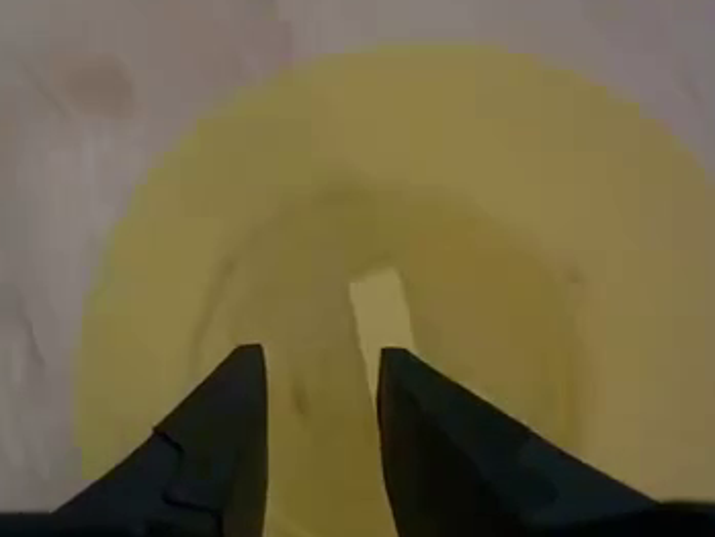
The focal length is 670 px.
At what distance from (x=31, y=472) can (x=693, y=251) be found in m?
0.164

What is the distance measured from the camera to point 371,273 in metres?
0.161

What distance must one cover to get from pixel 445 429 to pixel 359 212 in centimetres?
9.2

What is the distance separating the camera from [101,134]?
0.521 feet

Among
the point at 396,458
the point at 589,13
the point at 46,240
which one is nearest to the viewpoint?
the point at 396,458

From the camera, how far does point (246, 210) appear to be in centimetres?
16.0

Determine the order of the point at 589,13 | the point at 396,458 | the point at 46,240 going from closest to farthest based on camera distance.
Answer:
1. the point at 396,458
2. the point at 46,240
3. the point at 589,13

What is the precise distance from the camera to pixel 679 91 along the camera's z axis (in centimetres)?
17.9

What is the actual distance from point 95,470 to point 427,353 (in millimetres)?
82

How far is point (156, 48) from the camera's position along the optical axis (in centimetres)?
16.4

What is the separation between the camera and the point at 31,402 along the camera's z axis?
146 millimetres

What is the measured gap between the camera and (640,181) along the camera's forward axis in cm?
17.2

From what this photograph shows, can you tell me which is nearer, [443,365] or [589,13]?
[443,365]

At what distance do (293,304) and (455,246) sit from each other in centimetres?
4.1

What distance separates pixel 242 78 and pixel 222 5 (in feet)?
0.070

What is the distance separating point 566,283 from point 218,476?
0.122 meters

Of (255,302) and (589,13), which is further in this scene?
(589,13)

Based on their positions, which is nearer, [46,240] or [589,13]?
[46,240]

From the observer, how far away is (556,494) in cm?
6.4

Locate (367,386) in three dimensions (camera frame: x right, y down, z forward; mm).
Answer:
(2, 27, 157)

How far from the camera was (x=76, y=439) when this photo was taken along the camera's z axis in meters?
0.146

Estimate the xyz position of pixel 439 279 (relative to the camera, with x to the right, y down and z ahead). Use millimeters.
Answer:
(19, 3, 162)

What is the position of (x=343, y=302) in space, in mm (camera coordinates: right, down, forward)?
(-4, 8, 159)
